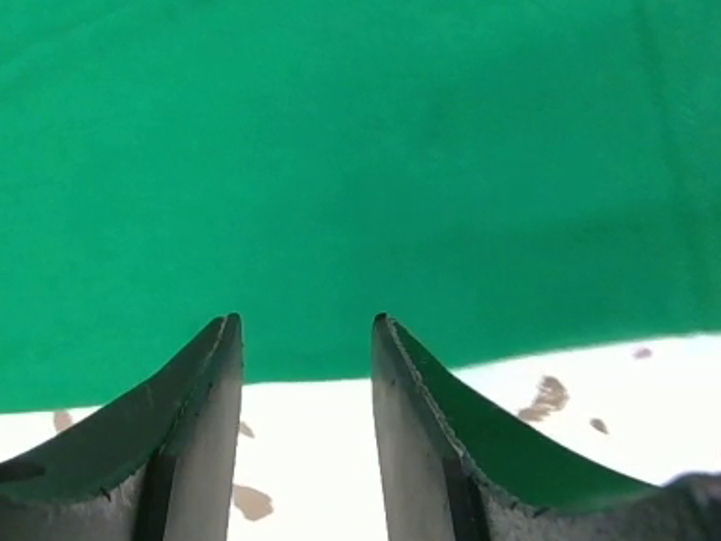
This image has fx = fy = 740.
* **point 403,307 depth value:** 22.4cm
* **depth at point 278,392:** 24.6cm
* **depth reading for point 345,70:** 20.9cm
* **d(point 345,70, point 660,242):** 9.8cm
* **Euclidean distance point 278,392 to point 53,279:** 9.0cm
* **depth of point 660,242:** 20.0cm
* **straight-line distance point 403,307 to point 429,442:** 13.8cm
